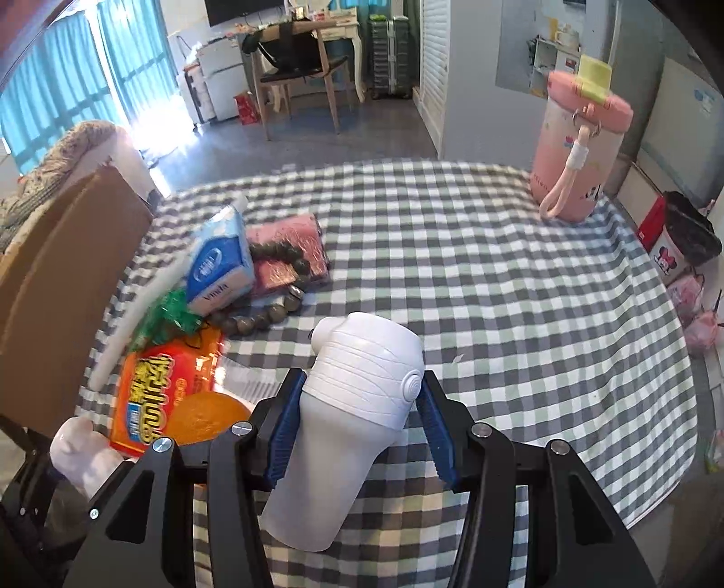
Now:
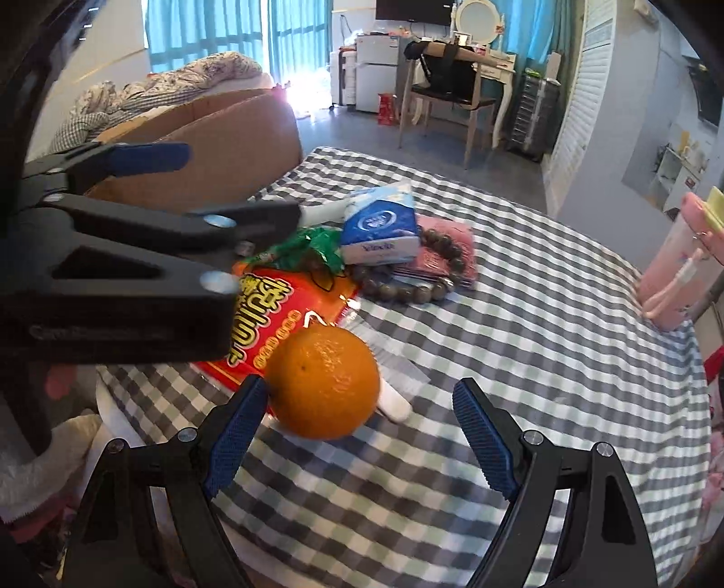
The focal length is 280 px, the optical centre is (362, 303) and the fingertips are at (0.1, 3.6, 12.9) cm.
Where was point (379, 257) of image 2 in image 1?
[223, 299]
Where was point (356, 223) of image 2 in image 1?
[193, 275]
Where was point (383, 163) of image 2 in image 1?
[221, 186]
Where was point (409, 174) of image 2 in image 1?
[247, 185]
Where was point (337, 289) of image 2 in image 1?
[205, 342]
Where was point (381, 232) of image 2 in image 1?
[212, 277]
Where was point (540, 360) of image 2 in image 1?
[421, 326]
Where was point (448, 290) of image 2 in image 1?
[299, 297]
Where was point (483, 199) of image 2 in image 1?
[326, 175]
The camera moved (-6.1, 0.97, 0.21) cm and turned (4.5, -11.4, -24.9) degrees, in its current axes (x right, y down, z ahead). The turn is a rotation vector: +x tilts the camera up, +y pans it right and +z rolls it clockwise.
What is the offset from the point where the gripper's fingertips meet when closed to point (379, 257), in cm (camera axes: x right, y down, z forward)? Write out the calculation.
In image 1: (223, 299)
Lens distortion: too large to triangulate
Depth ≈ 17.9 cm
Right of the camera = (x − centre x) × depth / focal length = (379 − 362) × 17.9 / 280 = 1.1 cm
Down from the camera = (y − centre y) × depth / focal length = (257 − 303) × 17.9 / 280 = -2.9 cm
From the fingertips = (right, down, depth) − fingertips = (1.1, -2.9, 17.9) − (0.1, 3.6, 12.9) = (1.0, -6.5, 5.0) cm
Between the fingers? no
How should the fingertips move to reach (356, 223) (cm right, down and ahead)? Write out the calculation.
In image 1: (193, 275)
Lens distortion: too large to triangulate
Depth ≈ 18.4 cm
Right of the camera = (x − centre x) × depth / focal length = (356 − 362) × 18.4 / 280 = -0.4 cm
Down from the camera = (y − centre y) × depth / focal length = (223 − 303) × 18.4 / 280 = -5.3 cm
From the fingertips = (right, down, depth) − fingertips = (-0.4, -5.3, 18.4) − (0.1, 3.6, 12.9) = (-0.5, -8.9, 5.5) cm
Between the fingers? no
